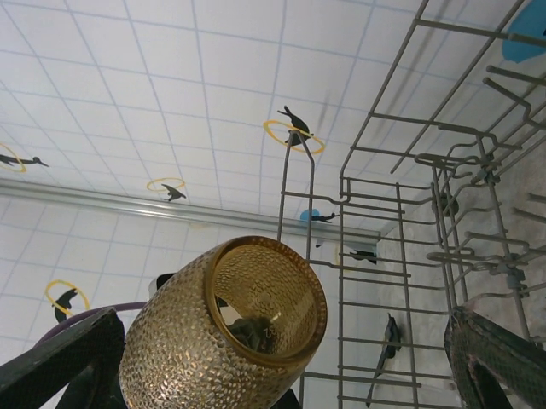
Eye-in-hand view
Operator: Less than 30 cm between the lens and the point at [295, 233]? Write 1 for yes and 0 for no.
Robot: 0
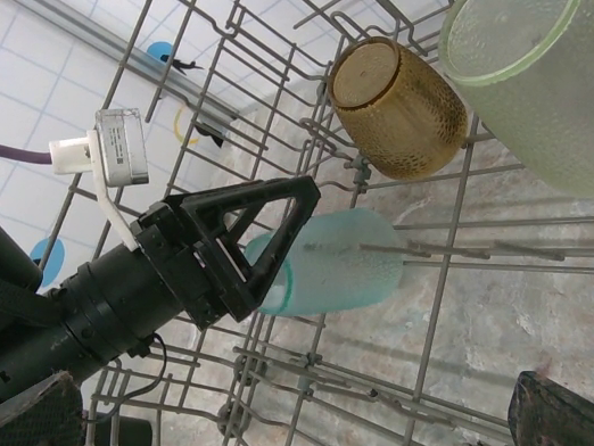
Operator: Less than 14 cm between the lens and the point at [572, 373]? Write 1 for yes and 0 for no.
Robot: 0
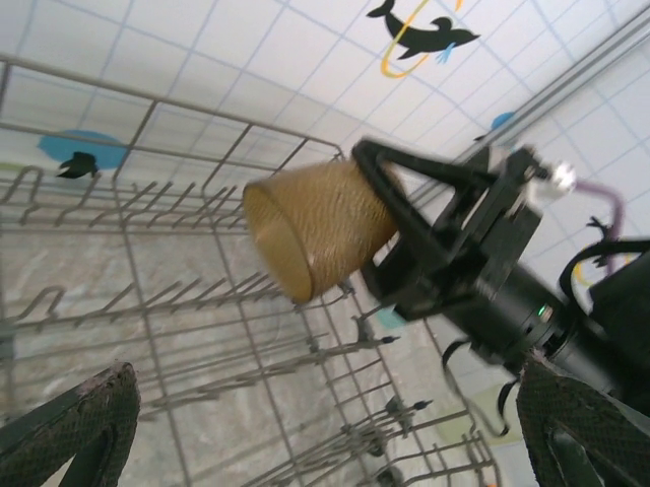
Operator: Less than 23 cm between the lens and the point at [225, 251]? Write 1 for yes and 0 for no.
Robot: 0
